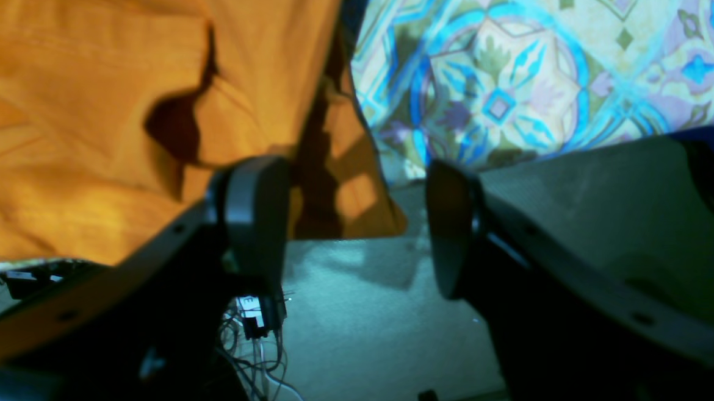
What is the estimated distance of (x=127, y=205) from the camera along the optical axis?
138 mm

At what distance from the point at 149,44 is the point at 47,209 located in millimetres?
83

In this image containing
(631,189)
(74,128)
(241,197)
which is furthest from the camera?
(631,189)

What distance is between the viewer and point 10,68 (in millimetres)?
130

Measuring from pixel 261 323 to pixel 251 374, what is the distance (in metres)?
0.206

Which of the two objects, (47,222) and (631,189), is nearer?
(47,222)

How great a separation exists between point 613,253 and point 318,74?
4.040 feet

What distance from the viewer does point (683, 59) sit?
0.159 metres

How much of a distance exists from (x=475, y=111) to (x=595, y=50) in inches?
2.41

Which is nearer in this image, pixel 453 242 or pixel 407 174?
pixel 453 242

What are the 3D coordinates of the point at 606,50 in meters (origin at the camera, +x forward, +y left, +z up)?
(0.156, -0.115, 0.069)

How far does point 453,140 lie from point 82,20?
0.161 metres

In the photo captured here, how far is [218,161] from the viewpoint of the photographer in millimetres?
123

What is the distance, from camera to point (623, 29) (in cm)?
15.5

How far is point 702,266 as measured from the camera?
42.06 inches

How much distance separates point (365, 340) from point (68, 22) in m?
1.111

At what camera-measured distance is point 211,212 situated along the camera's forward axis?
3.16 inches

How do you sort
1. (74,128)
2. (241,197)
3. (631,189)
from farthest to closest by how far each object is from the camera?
(631,189) > (74,128) > (241,197)

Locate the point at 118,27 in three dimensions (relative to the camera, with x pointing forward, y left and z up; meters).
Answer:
(0.126, 0.091, 0.066)

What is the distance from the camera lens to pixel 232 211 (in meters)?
0.080

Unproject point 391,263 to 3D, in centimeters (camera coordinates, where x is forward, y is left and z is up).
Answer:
(105.4, -10.8, -20.0)

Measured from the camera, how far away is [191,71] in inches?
4.65

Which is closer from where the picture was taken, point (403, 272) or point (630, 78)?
point (630, 78)
